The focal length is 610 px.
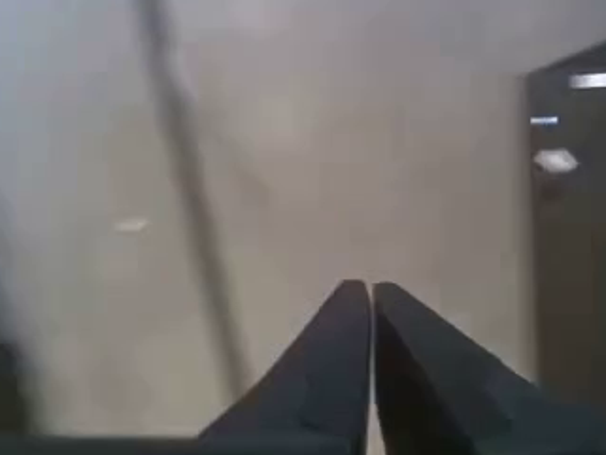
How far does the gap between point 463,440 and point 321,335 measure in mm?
25

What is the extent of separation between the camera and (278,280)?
49.10 inches

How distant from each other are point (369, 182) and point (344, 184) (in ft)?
0.168

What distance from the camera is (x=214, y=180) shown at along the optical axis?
1.279 m

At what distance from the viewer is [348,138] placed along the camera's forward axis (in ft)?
3.467

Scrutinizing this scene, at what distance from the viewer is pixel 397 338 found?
7.9 cm

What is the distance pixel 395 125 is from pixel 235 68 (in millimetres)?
357

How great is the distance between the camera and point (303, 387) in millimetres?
65

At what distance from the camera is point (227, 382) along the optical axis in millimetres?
1460

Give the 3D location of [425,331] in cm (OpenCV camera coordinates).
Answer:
(1.6, 1.3, 7.9)

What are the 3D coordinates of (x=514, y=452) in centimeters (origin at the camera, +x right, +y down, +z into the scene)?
(1.7, 1.8, 5.0)

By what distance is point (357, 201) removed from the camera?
108.1 cm

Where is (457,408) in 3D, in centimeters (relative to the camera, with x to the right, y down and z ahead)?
(1.5, 1.8, 6.1)

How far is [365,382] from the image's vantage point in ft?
0.219

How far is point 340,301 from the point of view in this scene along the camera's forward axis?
90 millimetres
